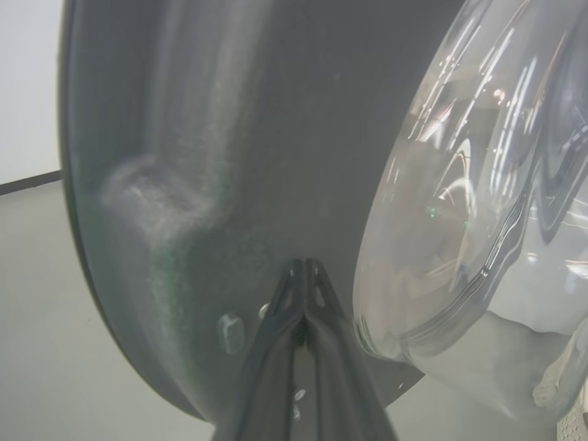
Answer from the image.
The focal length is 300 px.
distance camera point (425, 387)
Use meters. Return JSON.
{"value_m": 0.516}

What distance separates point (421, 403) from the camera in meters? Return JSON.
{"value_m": 0.499}

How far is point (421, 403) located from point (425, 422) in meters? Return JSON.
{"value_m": 0.028}

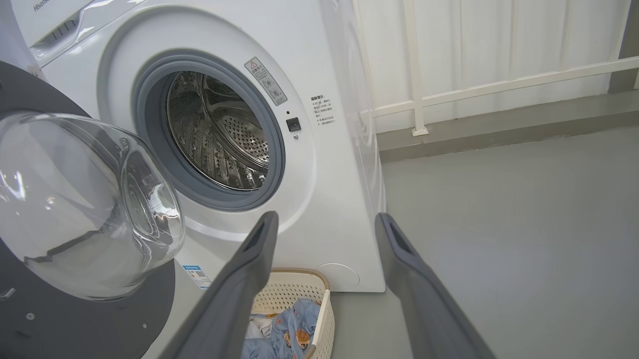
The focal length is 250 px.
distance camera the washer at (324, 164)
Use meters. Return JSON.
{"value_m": 0.420}

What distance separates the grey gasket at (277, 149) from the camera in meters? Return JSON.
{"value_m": 0.444}

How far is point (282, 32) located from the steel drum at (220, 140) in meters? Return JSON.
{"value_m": 0.551}

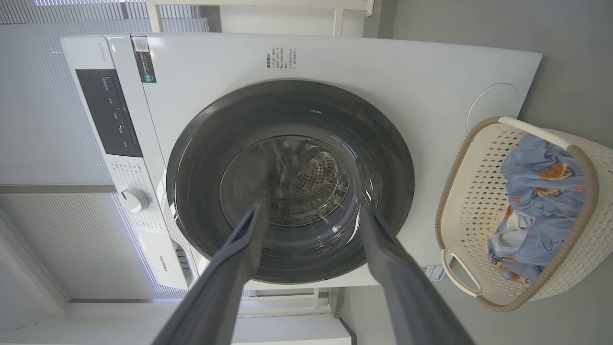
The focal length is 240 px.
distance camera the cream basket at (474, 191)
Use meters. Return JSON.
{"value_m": 0.459}

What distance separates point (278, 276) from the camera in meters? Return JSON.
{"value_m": 0.549}

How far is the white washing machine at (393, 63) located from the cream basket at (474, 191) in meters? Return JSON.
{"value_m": 0.302}

